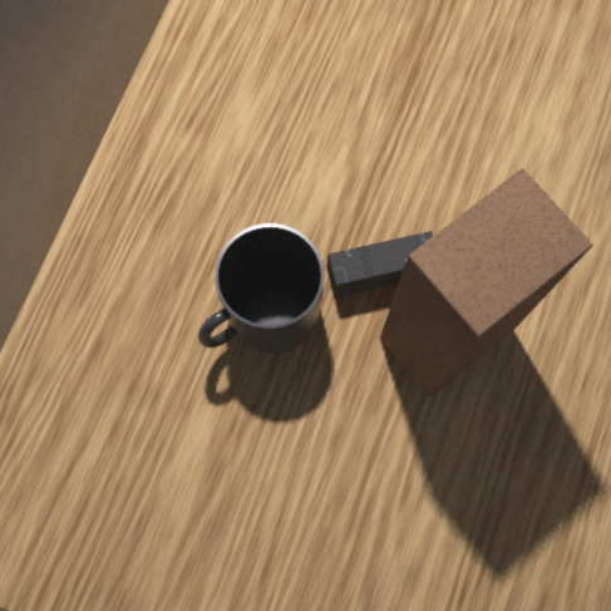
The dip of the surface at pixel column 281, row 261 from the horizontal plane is 87°.
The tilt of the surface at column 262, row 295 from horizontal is 0°.
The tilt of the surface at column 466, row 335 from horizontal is 90°.
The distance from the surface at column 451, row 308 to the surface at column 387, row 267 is 199 mm.
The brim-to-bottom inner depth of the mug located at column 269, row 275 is 98 mm.
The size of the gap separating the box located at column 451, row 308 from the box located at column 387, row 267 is 14 mm.
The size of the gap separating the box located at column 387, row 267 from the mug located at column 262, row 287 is 13 mm.
